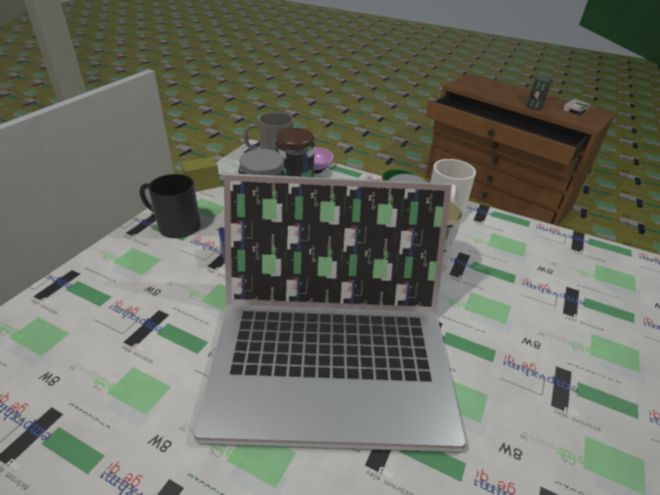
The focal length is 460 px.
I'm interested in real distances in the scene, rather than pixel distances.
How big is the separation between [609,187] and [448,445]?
226.5 cm

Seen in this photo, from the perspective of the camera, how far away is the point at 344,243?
0.66 m

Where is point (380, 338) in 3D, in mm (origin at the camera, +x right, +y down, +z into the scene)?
(72, 129, 645)

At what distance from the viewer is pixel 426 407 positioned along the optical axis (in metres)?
0.56

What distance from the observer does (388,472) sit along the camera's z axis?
0.51 metres

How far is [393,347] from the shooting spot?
633 millimetres

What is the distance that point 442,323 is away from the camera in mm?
689

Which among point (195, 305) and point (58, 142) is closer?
point (195, 305)

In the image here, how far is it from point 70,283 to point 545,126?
1847 millimetres

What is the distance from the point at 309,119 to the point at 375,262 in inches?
90.10

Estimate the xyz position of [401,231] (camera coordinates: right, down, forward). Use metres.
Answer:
(0.103, -0.023, 0.655)

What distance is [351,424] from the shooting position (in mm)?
542

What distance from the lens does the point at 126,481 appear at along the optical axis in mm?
492

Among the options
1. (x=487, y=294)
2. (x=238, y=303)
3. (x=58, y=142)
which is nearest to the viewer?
(x=238, y=303)

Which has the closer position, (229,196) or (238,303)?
(229,196)

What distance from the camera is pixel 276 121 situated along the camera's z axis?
1.05 metres

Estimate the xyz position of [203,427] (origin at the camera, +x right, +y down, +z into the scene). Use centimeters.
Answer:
(-14.8, 21.0, 53.0)

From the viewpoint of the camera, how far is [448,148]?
214.9cm

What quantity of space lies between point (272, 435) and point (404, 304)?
27.3 cm

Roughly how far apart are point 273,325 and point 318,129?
2185mm

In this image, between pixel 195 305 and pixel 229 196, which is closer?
pixel 229 196

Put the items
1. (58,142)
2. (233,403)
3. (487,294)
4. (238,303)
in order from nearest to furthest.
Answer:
(233,403) → (238,303) → (487,294) → (58,142)

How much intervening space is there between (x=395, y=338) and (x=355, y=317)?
0.07 metres
